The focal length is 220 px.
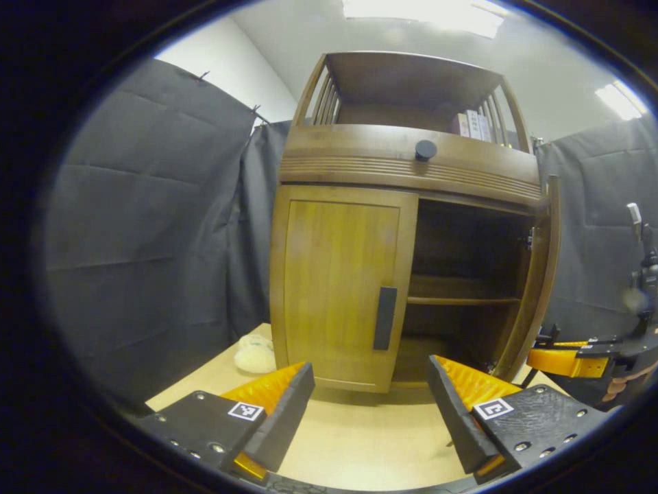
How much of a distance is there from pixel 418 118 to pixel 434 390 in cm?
84.2

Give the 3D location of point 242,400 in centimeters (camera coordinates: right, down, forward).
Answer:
(-5.1, 9.0, 8.3)

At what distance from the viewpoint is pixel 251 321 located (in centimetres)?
109.7

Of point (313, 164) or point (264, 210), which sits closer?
point (313, 164)

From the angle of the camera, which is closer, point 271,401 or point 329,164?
point 271,401

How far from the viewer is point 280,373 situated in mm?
119

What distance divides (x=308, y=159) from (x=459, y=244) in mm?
522

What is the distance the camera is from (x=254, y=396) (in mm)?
88

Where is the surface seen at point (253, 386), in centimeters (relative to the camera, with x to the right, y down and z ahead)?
(-4.8, 9.0, 9.8)

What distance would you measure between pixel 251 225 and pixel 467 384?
110.5 centimetres

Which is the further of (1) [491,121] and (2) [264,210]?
(2) [264,210]

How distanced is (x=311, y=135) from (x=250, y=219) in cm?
78.7

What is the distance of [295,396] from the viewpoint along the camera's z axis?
101 millimetres

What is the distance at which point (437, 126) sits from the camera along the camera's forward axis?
0.595 m

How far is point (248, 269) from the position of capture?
42.39 inches

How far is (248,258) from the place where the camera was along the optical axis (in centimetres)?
107.4

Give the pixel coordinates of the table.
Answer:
[364,439]

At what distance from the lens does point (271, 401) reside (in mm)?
87
